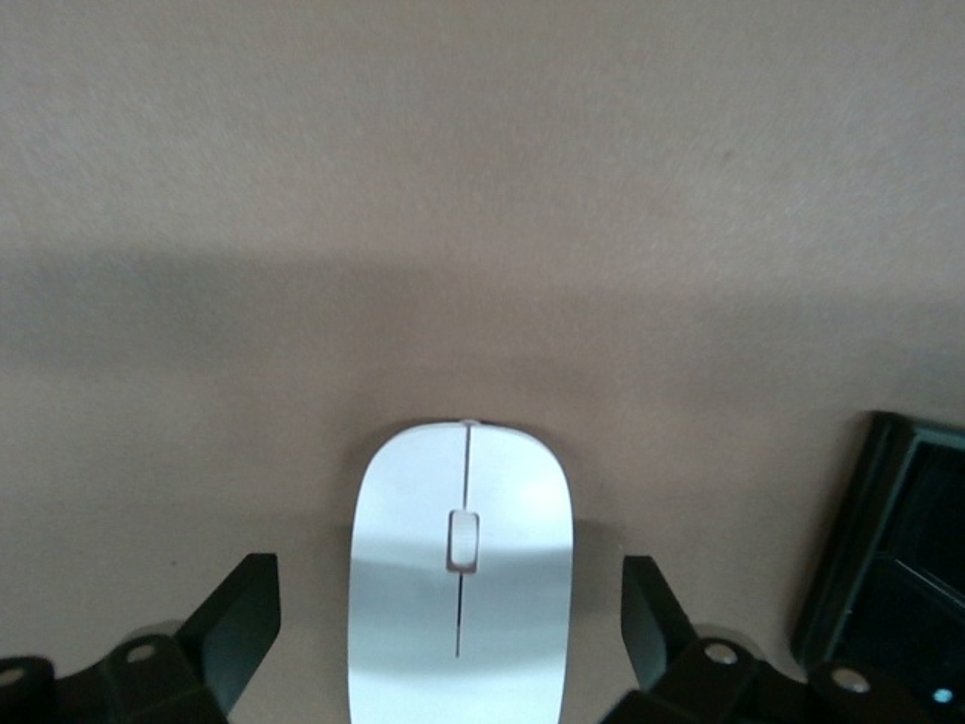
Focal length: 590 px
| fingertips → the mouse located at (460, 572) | 2.5 cm |
